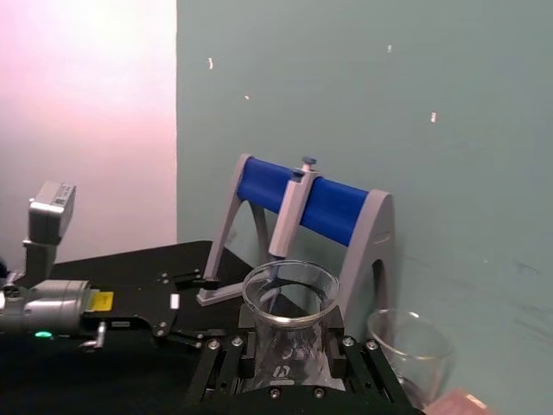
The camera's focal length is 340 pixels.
camera depth of the point at (x=330, y=126) - 55 cm
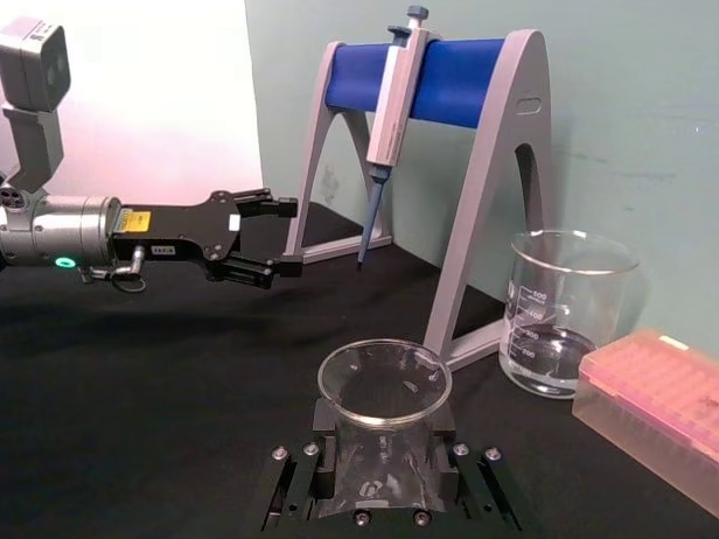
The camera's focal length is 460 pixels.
camera depth of the point at (x=9, y=140) - 86 cm
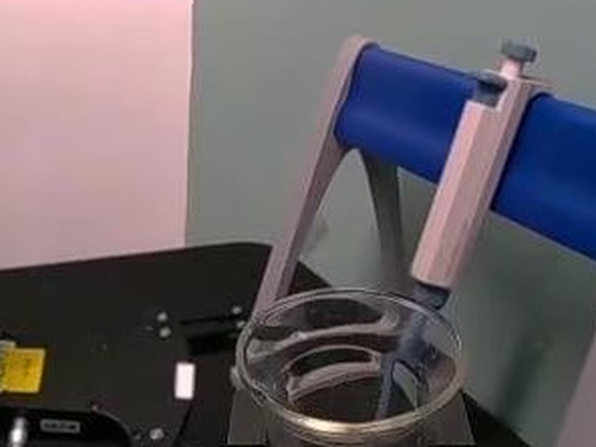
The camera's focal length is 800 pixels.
camera depth of the point at (x=327, y=51) - 78 cm
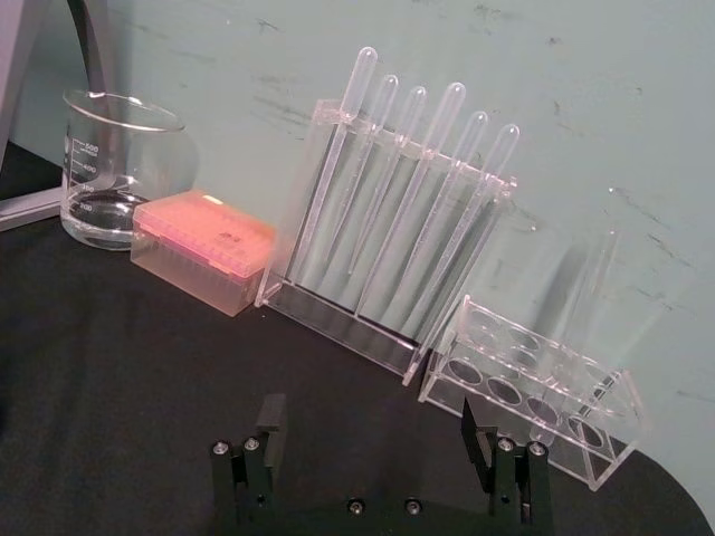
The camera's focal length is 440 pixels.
camera depth of the point at (x=260, y=240) - 40 cm
